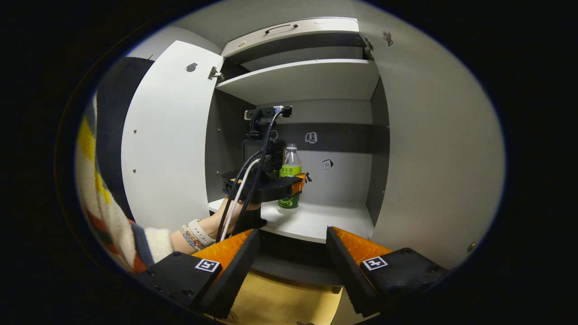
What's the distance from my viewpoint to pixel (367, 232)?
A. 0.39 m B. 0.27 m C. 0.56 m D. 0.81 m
B
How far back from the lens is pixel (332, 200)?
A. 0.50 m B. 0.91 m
A
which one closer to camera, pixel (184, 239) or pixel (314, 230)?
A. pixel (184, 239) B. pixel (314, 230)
A
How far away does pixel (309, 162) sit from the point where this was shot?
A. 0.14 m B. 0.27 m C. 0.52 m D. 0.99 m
C
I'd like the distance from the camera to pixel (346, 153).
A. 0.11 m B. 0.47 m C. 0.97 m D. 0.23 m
B
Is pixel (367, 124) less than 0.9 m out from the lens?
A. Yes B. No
A
